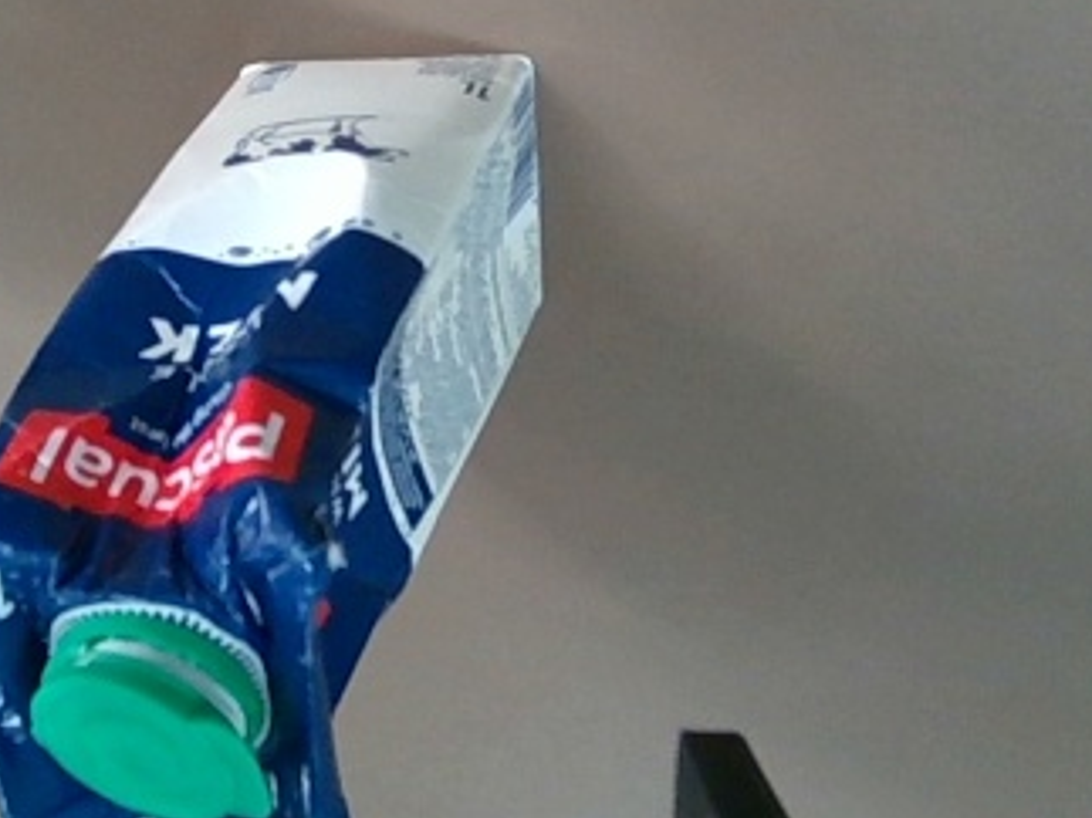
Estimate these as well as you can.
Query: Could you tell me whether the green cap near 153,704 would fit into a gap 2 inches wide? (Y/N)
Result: Y
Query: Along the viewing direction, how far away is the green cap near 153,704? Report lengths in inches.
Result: 6.4 inches
